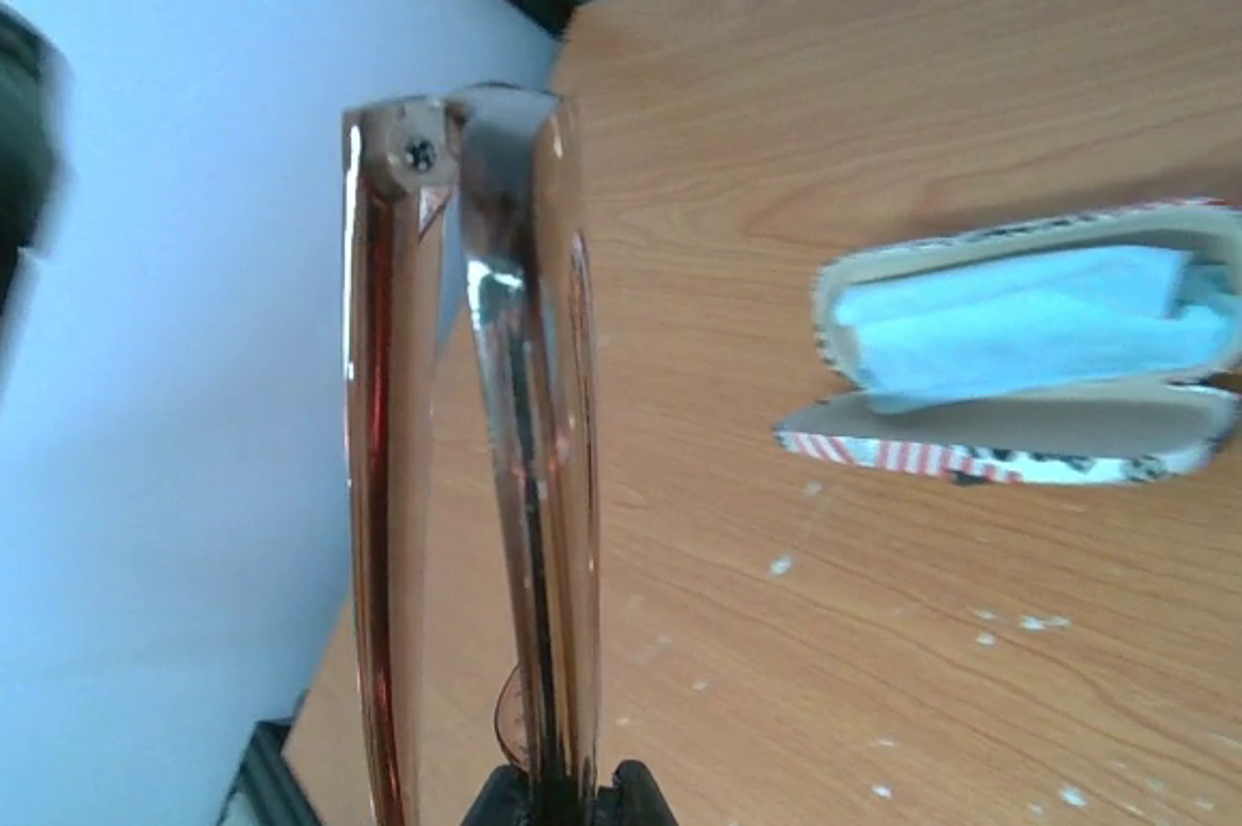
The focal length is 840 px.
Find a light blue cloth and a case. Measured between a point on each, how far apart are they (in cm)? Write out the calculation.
Light blue cloth: at (988, 330), depth: about 32.2 cm
Case: at (1140, 426), depth: about 26.4 cm
Offset across the image: about 4.7 cm
Depth offset = 32.2 - 26.4 = 5.8 cm
Straight-line distance = sqrt(offset across the image^2 + depth offset^2) = sqrt(4.7^2 + 5.8^2) = 7.5 cm
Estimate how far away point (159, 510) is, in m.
0.71
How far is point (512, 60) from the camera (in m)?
0.78
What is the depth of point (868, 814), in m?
0.33
